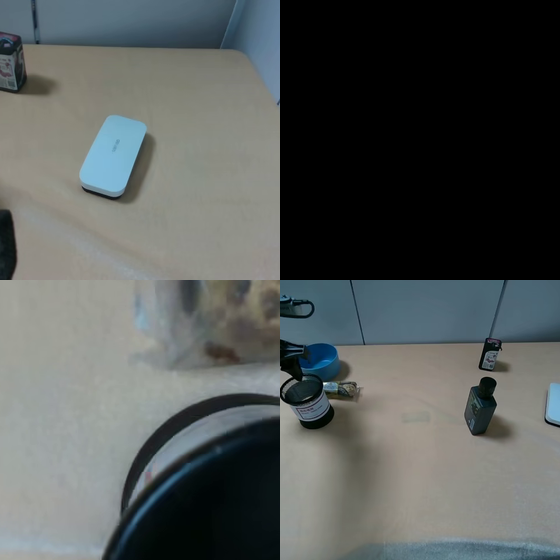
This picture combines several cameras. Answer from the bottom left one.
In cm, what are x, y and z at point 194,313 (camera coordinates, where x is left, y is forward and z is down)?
(-1.8, 18.1, -3.5)

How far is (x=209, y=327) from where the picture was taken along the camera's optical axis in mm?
179

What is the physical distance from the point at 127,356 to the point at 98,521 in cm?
6.4

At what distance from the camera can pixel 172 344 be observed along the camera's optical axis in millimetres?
194

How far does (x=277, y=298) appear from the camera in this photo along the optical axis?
16.9 centimetres

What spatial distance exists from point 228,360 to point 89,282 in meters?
0.06

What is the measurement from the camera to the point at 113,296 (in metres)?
0.21

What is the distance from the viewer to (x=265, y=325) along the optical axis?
0.17 m

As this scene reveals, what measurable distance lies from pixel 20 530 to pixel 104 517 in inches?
1.31

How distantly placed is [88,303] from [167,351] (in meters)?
0.04

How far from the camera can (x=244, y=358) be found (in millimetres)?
182

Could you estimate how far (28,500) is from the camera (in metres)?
0.21

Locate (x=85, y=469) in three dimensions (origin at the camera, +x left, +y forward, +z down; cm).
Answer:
(2.1, 21.2, 1.9)

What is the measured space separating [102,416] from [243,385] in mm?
54

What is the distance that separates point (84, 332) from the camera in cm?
20.8

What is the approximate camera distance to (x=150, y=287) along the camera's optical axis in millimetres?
199

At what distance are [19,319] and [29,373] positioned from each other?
2.1 centimetres

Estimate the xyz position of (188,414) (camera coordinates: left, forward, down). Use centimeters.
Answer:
(-1.8, 20.4, -0.2)
